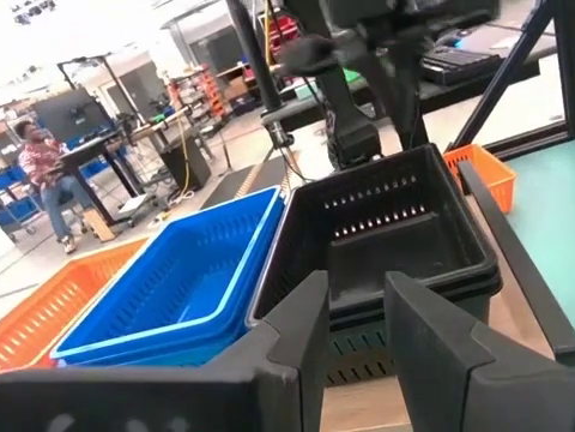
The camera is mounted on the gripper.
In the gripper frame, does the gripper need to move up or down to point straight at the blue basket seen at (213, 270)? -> down
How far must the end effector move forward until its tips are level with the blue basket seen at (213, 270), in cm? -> 21.9 centimetres
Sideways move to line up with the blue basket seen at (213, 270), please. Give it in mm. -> left 110 millimetres
